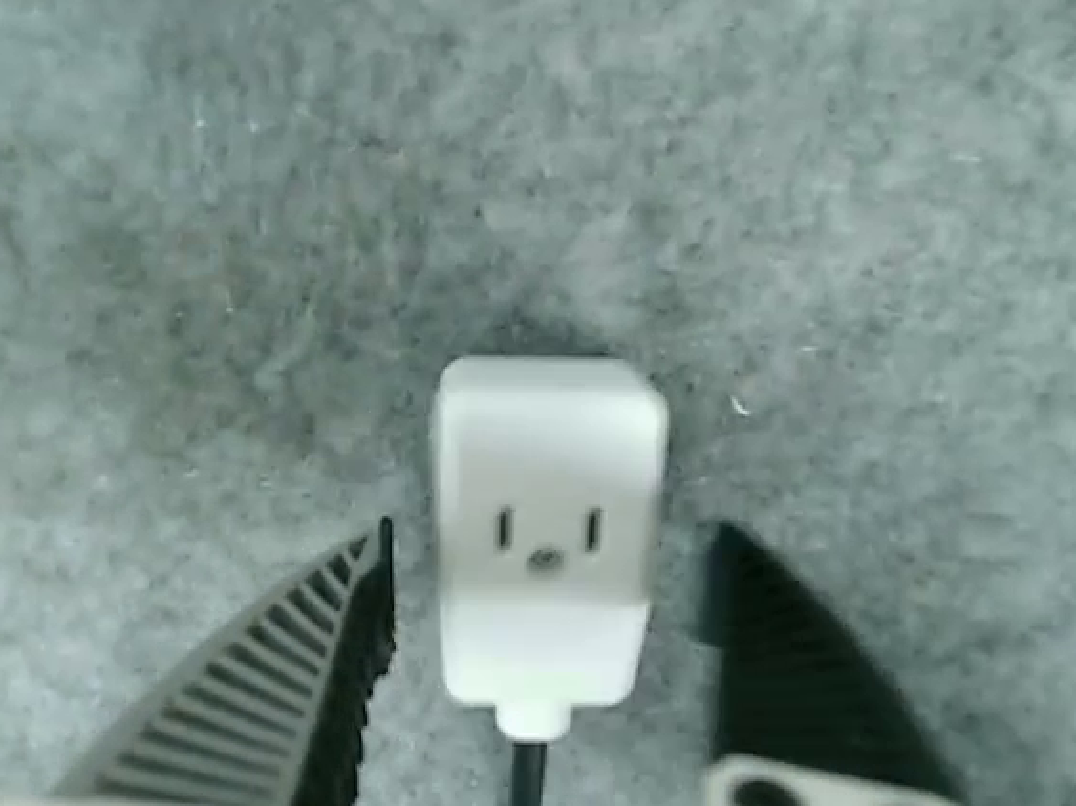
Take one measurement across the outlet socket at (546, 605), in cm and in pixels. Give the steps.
Actual span ≈ 2.7 cm
Endpoints: (440, 605), (648, 605)
Span in pixels = 648 - 440 = 208 px
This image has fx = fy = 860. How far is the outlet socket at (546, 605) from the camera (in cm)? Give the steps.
Distance from the camera = focal length · actual span / span in pixels = 860 · 2.7 / 208 = 11.2 cm
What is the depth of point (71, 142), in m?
0.128
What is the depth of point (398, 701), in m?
0.151
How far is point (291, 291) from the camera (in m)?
0.131
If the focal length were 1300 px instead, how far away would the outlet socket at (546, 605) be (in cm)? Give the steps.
Distance from the camera = focal length · actual span / span in pixels = 1300 · 2.7 / 208 = 16.9 cm
